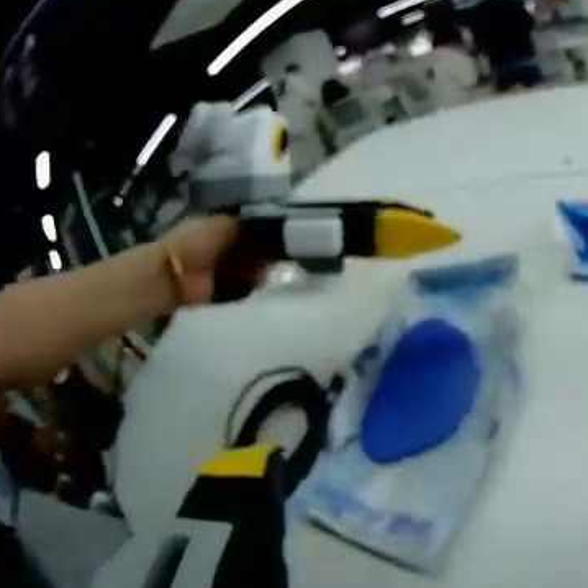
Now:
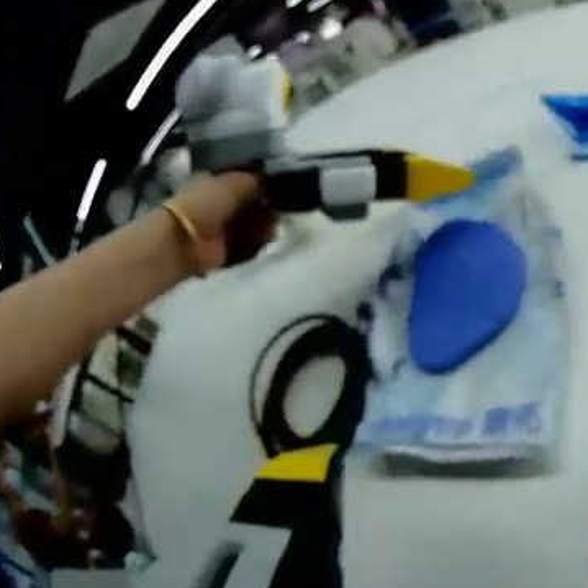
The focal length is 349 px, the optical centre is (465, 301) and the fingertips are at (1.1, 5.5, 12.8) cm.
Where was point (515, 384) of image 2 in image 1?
[426, 498]
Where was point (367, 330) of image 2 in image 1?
[333, 400]
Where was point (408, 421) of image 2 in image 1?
[336, 494]
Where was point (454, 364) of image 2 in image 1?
[390, 459]
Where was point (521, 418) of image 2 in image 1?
[418, 530]
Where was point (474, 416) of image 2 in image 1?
[385, 512]
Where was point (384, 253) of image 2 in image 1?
[370, 329]
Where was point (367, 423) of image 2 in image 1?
[309, 481]
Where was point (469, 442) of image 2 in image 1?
[375, 532]
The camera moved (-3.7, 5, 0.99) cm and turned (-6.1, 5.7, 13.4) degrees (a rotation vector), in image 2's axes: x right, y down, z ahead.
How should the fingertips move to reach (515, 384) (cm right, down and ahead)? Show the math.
In image 1: (426, 498)
Lens distortion: large, but it mostly cancels out here
Without the rotation = (426, 498) rotated by (6.1, -5.7, -13.4) degrees = (435, 461)
Shift in x = 435 - 515 = -80 px
Pixels from centre = 435 - 465 = -30 px
Depth = (focal length * move right - pixels from centre * move ahead) / shift = (349 * (-3.7) - (-30) * 0.99) / (-80) = (-1291.3 - (-29.7)) / (-80) = -1261.6 / (-80) = 15.8 cm
Right of the camera = (x - centre x) * depth / focal length = (515 - 465) * 15.8 / 349 = 2.3 cm
Down from the camera = (y - centre y) * depth / focal length = (384 - 301) * 15.8 / 349 = 3.8 cm
Offset = (right, down, depth) - fingertips = (2.3, 3.8, 15.8) - (1.1, 5.5, 12.8) = (1.2, -1.7, 3.0) cm
If I closed now, would that point be between the fingertips? no
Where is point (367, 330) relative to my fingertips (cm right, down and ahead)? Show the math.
In image 1: (333, 400)
Lens distortion: too large to triangulate
Depth ~ 21.7 cm
Right of the camera ~ -6.3 cm
Down from the camera ~ 1.8 cm
Offset = (right, down, depth) - fingertips = (-6.3, 1.8, 21.7) - (1.1, 5.5, 12.8) = (-7.4, -3.7, 8.9) cm
If I closed now, would that point be between the fingertips? no
